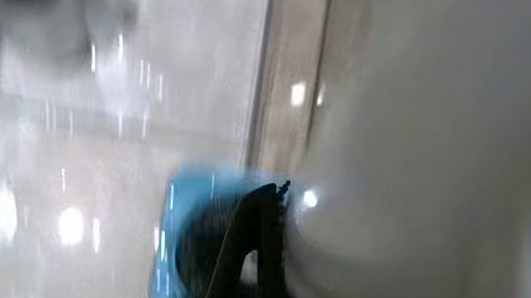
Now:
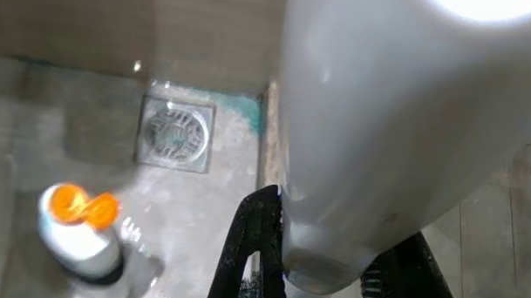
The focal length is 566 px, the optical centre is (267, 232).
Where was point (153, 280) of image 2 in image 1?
[119, 35]
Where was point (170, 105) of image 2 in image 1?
out of view
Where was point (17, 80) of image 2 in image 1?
out of view
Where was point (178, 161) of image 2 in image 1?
out of view
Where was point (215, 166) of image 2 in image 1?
out of view
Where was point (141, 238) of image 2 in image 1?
out of view
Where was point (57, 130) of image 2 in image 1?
out of view
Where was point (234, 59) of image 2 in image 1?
out of view
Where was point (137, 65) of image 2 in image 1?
out of view
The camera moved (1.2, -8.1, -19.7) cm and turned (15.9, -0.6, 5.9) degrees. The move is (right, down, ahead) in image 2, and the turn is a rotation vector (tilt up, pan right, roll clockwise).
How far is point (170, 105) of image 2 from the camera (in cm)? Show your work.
Same point in image 1: out of view, so can't triangulate
Depth ≈ 79.7 cm
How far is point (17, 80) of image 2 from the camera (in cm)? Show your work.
Same point in image 1: out of view, so can't triangulate
Depth ≈ 76.4 cm
